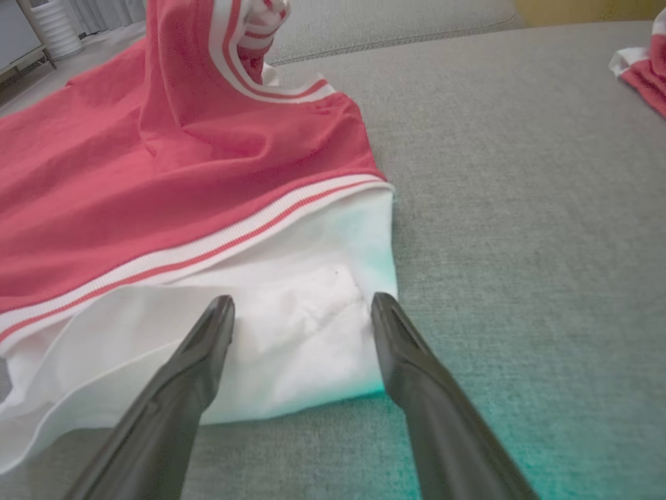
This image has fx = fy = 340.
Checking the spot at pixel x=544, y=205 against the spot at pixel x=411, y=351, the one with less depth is the spot at pixel x=411, y=351.
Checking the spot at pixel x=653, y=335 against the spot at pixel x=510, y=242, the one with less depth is the spot at pixel x=653, y=335.
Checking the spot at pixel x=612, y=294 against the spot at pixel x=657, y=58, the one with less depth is the spot at pixel x=612, y=294.
